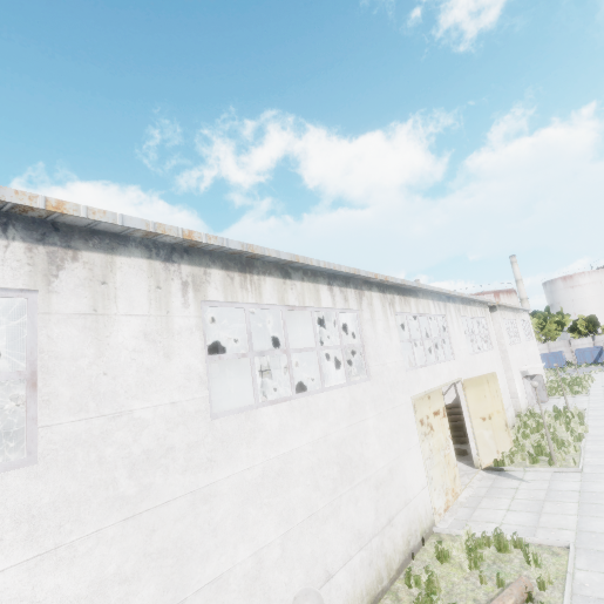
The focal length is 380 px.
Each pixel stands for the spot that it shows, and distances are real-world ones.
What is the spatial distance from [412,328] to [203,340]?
2352 cm

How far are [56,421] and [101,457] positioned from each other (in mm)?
747

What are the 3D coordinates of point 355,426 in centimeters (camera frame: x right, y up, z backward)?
(143, -321, -972)

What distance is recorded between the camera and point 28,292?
5.04m

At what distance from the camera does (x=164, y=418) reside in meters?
5.96

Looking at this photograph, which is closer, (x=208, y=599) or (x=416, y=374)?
(x=208, y=599)

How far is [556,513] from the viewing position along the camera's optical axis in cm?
1128

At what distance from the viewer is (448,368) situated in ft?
52.4

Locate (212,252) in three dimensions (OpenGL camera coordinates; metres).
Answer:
(-1.69, 0.95, -7.38)

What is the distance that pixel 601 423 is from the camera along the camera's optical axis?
20072 millimetres

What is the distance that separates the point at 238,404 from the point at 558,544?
2113cm

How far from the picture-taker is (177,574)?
5.61 metres

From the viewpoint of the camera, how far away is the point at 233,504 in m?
6.54

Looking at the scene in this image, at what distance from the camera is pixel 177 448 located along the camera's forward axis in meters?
6.01

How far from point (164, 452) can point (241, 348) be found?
2305 cm

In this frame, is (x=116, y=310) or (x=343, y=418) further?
(x=343, y=418)

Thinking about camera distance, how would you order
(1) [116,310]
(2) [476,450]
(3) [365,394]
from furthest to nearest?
1. (2) [476,450]
2. (3) [365,394]
3. (1) [116,310]

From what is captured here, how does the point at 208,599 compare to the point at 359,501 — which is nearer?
the point at 208,599

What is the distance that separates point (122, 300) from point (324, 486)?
5.70m

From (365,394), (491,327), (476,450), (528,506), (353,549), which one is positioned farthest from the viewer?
(491,327)

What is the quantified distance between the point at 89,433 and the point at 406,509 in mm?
9025

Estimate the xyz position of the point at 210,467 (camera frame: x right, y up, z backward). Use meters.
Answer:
(-1.46, -2.70, -6.36)

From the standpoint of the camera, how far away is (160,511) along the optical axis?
562 centimetres
